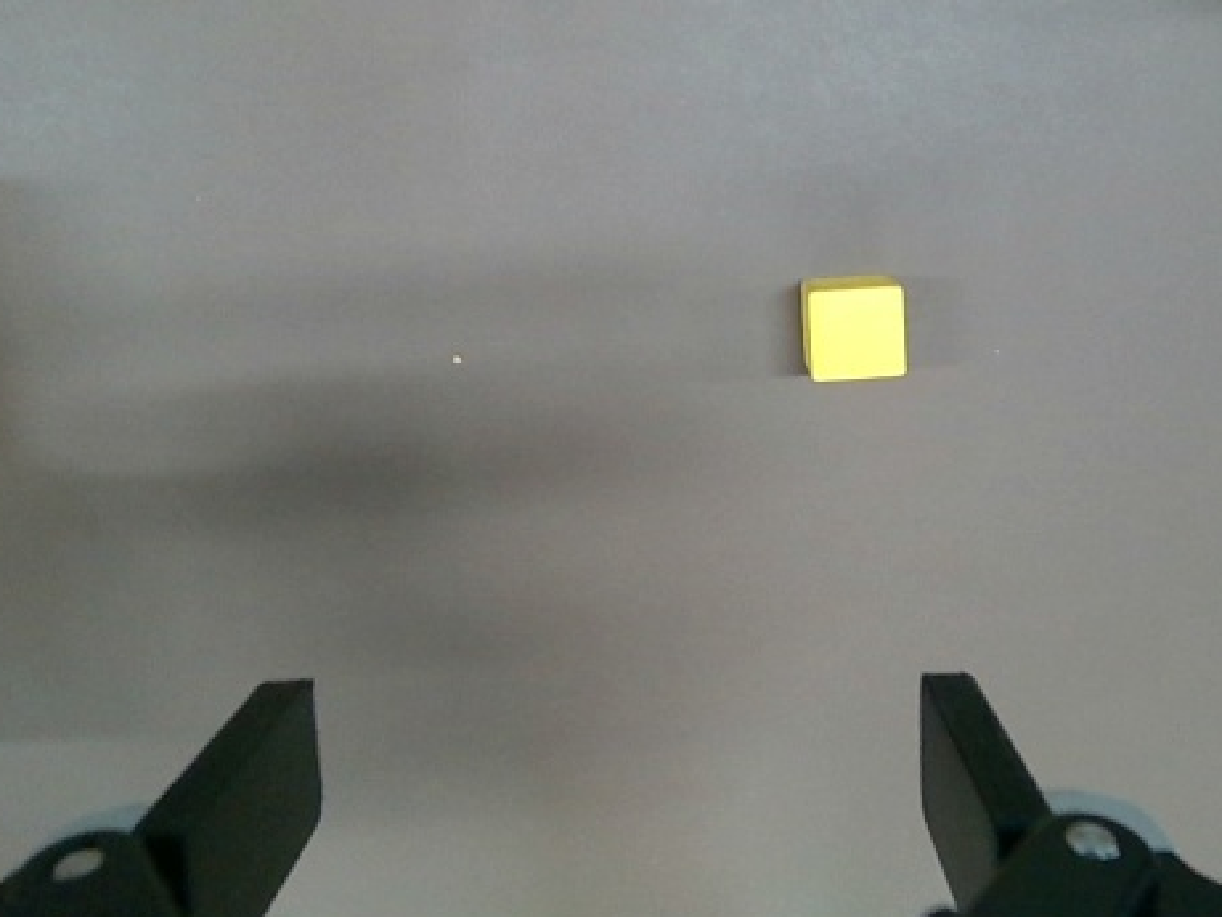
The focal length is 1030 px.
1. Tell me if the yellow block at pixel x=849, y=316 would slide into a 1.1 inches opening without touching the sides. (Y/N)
N
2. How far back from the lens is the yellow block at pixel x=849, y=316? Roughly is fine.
0.54 metres
